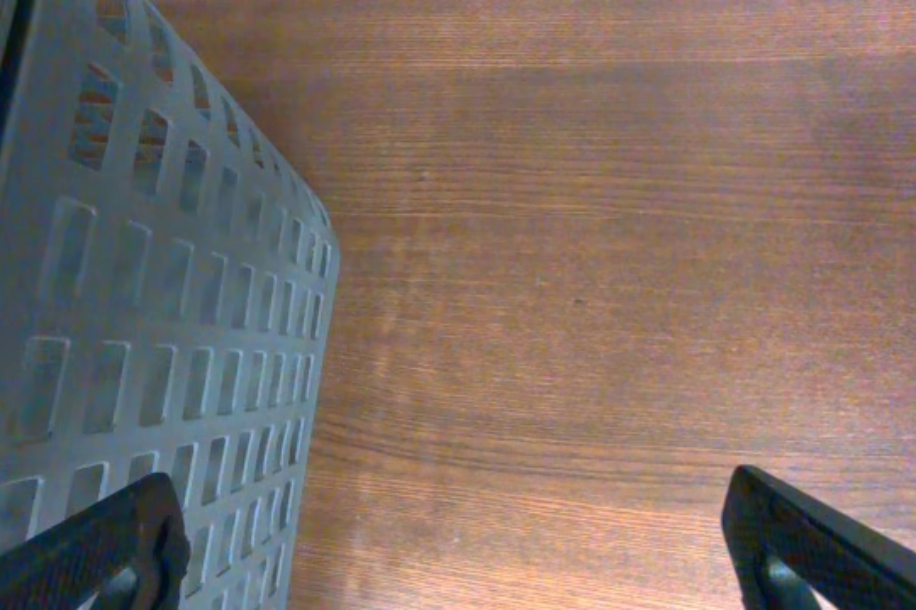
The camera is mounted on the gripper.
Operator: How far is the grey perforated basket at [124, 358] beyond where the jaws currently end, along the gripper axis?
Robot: 7.3 cm
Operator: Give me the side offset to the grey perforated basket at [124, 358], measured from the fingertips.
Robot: left: 10.2 cm
